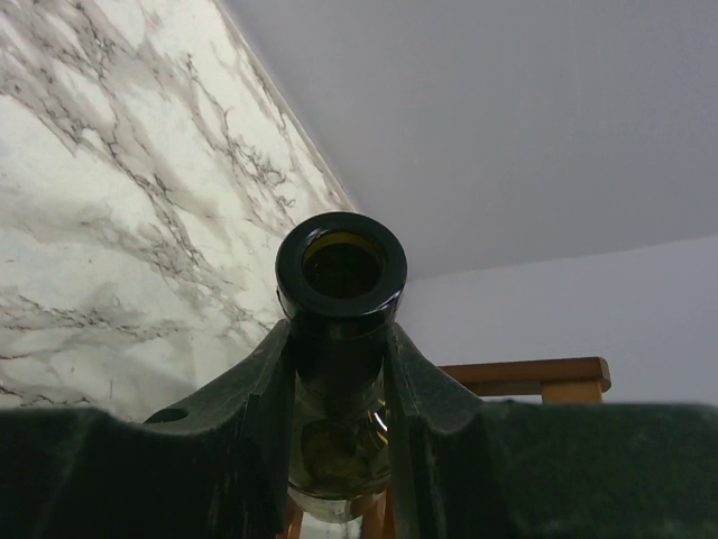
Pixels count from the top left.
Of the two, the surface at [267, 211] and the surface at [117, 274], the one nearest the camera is the surface at [117, 274].
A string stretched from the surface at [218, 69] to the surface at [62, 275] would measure 24.1 cm.
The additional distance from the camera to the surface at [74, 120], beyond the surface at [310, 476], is 11.0 cm.
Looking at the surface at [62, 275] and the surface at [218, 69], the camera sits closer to the surface at [62, 275].
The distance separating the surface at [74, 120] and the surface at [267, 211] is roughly 19.0 cm.
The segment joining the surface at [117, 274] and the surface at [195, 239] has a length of 7.5 cm.
